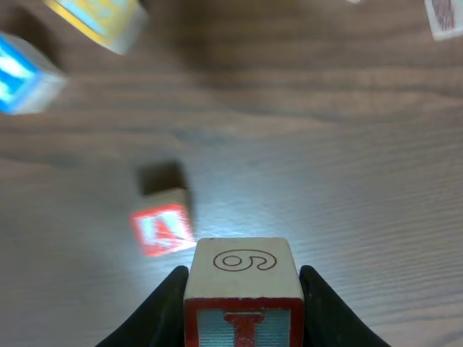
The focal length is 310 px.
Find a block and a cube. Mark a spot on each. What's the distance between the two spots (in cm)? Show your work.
Block: pixel (243, 290), depth ≈ 7.5 cm
Cube: pixel (108, 19), depth ≈ 15.3 cm
Offset in the image plane ≈ 12.3 cm
Depth offset = 15.3 - 7.5 = 7.8 cm
Total distance = √(offset in the image plane² + depth offset²) = √(12.3² + 7.8²) = 14.6 cm
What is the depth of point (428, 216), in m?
0.23
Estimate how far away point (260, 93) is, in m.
0.20
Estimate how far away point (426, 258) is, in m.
0.24
